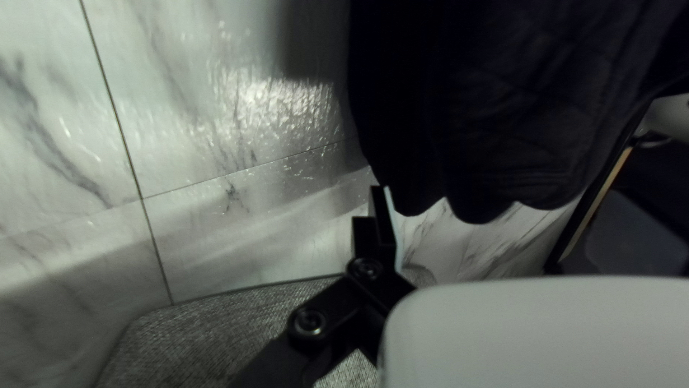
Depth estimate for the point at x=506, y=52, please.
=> 130mm
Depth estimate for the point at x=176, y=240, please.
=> 191mm
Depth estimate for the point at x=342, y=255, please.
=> 287mm
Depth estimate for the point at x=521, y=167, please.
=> 139mm
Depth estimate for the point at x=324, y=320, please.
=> 95mm
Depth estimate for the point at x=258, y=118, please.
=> 182mm
